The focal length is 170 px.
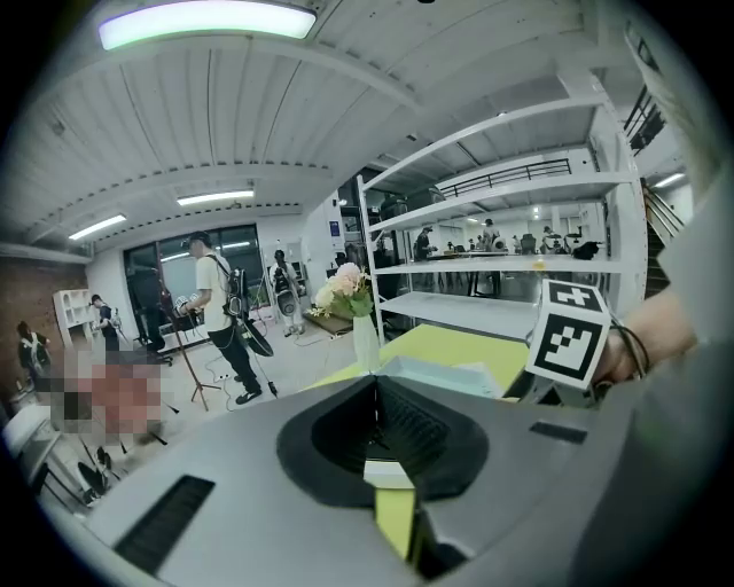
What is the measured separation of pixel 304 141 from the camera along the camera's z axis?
5.996ft

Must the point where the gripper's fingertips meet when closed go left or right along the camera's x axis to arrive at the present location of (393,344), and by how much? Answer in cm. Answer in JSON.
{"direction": "right", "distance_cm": 9.3}

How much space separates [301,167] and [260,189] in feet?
3.525

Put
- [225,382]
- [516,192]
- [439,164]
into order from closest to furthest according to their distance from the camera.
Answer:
[516,192] < [439,164] < [225,382]

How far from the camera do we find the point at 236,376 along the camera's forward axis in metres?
1.680

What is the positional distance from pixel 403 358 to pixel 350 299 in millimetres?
198

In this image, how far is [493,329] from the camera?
968 mm

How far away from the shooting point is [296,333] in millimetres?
3023

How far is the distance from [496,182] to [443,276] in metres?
4.544

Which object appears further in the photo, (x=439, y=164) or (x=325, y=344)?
(x=325, y=344)

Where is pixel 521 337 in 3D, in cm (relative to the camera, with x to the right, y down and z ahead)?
(88.2, 26.2, 81.0)

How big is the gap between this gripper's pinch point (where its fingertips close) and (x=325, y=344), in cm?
256.8

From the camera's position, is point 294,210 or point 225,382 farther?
point 294,210

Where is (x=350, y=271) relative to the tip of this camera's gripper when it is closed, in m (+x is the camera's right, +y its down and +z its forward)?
(-0.060, -0.110, 0.333)

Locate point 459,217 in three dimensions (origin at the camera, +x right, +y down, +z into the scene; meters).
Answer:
(0.842, -0.721, 1.464)

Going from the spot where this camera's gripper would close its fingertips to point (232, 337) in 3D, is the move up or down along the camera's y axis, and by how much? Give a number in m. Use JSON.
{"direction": "down", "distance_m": 0.344}

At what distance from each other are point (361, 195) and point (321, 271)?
298.4 centimetres

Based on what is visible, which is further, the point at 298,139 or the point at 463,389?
the point at 298,139

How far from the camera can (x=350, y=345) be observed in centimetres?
235.2

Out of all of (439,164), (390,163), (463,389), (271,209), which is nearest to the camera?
(463,389)

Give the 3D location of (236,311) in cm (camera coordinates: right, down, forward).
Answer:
(-107.9, 14.7, 119.4)

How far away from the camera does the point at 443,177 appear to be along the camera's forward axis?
145.8cm

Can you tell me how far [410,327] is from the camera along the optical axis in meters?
2.381

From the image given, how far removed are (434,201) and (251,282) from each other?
4.454 m

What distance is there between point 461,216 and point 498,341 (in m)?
1.255

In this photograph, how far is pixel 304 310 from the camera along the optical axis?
13.574 ft

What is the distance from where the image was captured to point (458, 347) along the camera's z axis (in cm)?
61.3
